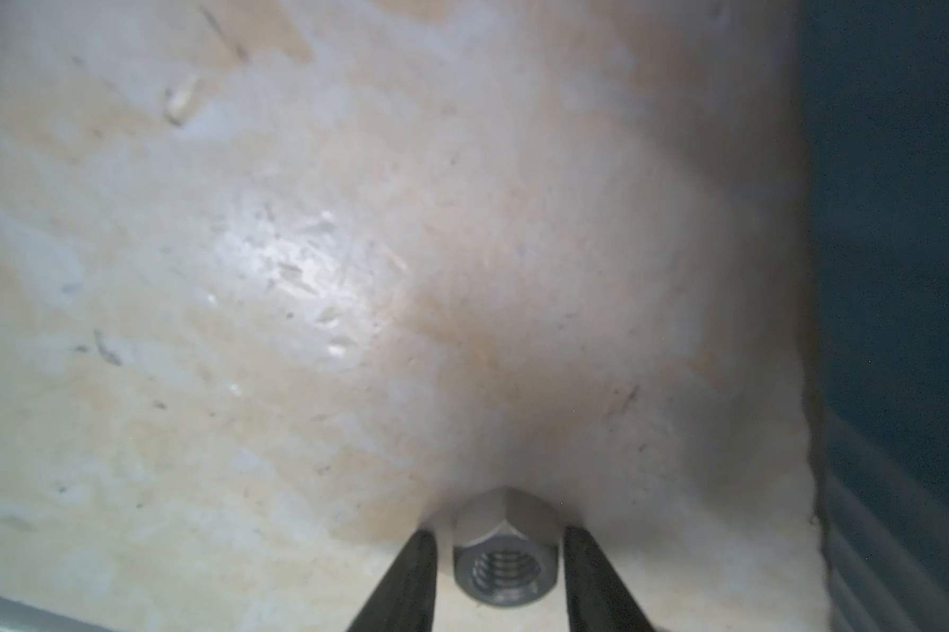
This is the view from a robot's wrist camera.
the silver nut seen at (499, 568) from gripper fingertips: 0.7 cm.
